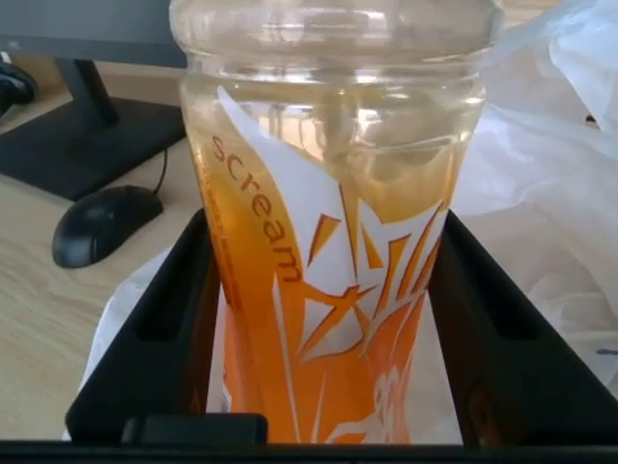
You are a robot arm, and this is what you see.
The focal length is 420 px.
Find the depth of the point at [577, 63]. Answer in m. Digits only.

0.151

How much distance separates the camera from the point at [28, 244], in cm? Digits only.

30.1

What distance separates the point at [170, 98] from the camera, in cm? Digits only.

49.3

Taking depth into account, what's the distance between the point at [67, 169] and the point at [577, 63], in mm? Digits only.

385

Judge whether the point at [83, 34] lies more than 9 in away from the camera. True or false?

true

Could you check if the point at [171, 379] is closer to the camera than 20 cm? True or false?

true

